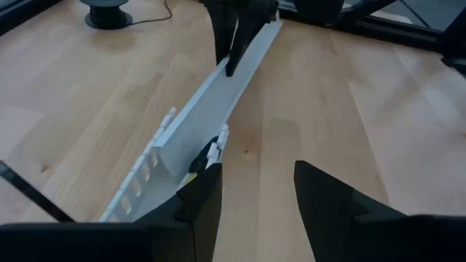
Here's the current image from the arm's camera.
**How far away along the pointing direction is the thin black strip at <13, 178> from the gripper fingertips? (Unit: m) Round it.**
0.06 m from the fingertips.

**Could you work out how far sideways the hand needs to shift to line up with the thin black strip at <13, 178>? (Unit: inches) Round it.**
7 in left or so.

